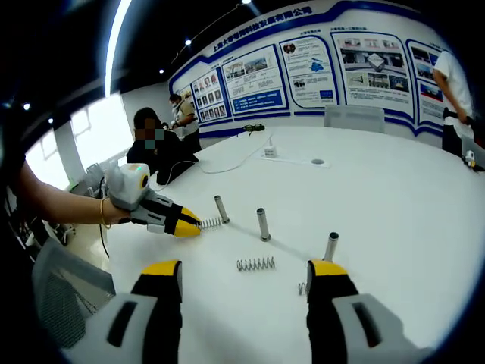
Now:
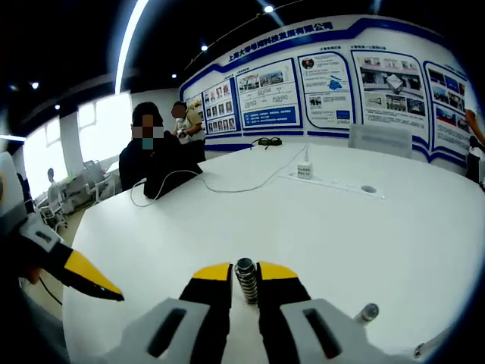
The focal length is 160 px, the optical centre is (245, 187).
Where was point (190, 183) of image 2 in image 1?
[190, 170]
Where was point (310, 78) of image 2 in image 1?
[292, 62]
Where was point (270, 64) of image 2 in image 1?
[254, 52]
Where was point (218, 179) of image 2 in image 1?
[210, 164]
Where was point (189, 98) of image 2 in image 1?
[179, 90]
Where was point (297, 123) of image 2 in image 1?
[283, 105]
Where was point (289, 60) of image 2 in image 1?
[271, 46]
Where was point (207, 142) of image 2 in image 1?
[201, 130]
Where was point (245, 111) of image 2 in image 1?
[234, 98]
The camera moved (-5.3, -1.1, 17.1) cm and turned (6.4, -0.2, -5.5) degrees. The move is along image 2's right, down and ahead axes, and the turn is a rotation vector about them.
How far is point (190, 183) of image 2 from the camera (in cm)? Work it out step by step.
Match in image 1: (190, 170)
Lens distortion: small
With the camera's turn undone = (190, 170) rotated by (-6.4, 0.2, 5.5) degrees = (192, 183)
Shift in x = 192 - 190 = 2 px, too small to triangulate
Depth ~ 47.5 cm
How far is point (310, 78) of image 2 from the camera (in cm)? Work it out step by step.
Match in image 1: (292, 62)
Lens distortion: too large to triangulate
Depth ~ 160.5 cm
